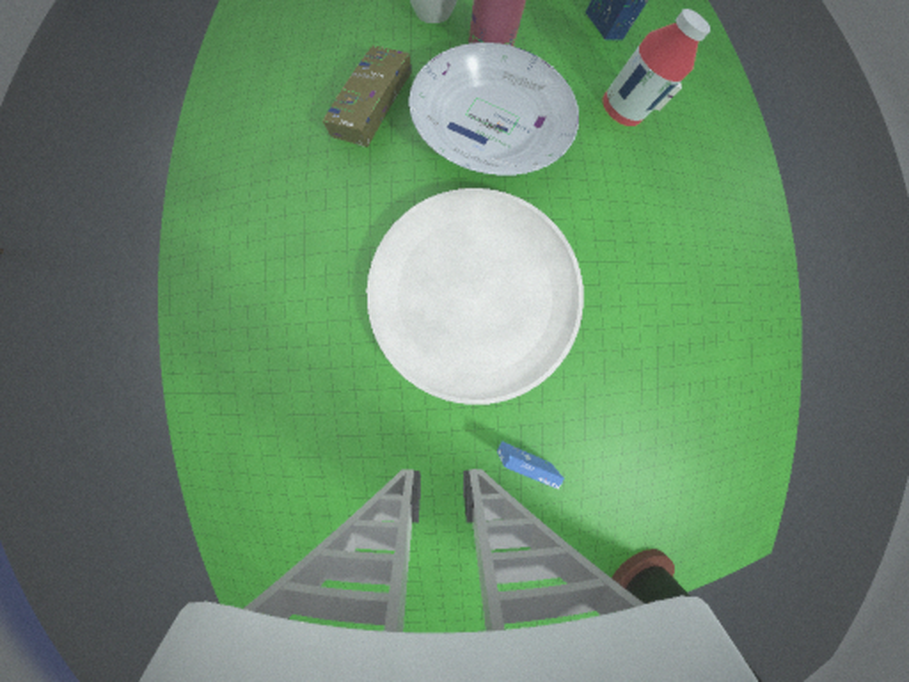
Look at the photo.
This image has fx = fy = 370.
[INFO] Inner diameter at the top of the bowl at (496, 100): 17 cm
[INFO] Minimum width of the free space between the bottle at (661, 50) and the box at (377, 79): 23 cm
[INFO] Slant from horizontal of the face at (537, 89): 43 deg
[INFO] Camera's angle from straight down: 3 deg
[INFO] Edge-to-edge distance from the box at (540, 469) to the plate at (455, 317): 4 cm
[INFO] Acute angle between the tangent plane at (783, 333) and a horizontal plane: 0 deg
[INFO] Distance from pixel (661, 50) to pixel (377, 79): 28 cm
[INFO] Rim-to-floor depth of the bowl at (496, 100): 4 cm
